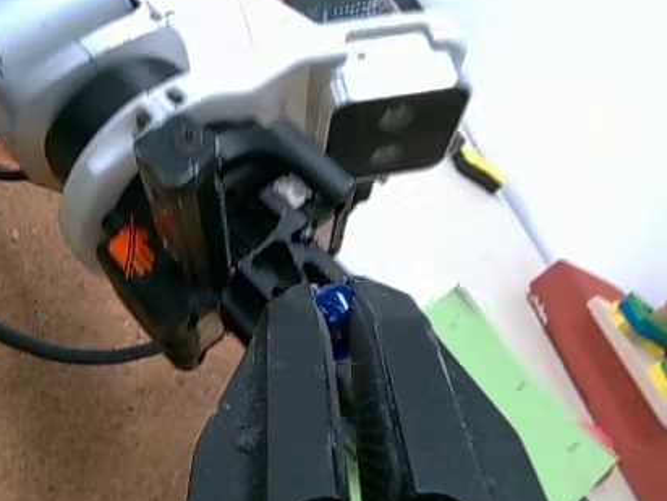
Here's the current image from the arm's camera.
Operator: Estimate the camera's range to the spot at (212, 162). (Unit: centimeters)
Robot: approx. 13.6 centimeters
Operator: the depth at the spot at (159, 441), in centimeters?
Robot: approx. 24.0 centimeters
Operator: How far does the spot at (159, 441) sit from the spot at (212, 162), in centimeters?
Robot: approx. 14.4 centimeters
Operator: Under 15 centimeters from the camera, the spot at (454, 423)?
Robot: yes
